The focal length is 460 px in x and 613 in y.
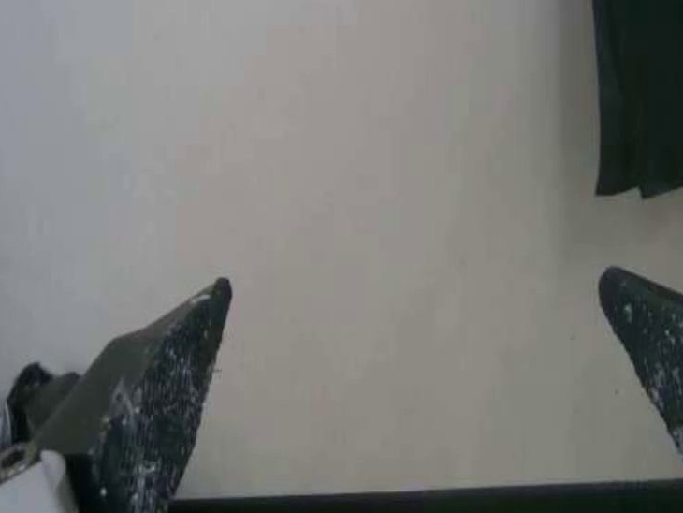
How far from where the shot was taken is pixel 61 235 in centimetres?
56.3

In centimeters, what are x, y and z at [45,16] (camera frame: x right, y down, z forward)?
(-28.6, -17.5, 46.1)

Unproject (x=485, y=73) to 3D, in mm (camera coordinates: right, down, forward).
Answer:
(142, -135, 439)

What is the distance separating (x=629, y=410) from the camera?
571mm

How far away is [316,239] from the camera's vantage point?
520mm

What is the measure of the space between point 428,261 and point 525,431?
0.25m

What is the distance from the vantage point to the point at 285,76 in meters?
0.46

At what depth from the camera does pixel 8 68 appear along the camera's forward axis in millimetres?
489

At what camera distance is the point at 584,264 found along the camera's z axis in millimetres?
525

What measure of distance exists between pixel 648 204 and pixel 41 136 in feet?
2.21

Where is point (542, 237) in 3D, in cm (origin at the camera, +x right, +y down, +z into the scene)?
(23.5, -1.7, 51.8)

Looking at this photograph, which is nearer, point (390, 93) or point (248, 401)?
point (390, 93)

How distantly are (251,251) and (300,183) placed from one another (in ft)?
0.29

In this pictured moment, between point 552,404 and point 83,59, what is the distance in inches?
24.60

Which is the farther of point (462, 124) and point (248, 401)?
point (248, 401)

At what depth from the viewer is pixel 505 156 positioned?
469mm

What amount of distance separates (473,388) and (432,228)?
19.1 cm

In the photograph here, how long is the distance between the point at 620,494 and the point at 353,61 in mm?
572

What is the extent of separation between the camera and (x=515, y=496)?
649mm

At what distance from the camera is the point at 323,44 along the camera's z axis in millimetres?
442

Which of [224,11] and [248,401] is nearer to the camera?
[224,11]
